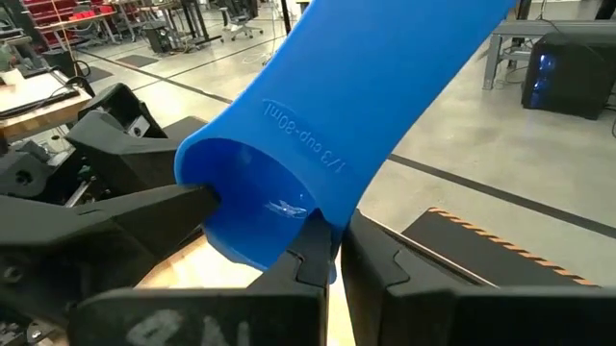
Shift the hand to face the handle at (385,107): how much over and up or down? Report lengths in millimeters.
Go 13 millimeters right and 41 millimeters up.

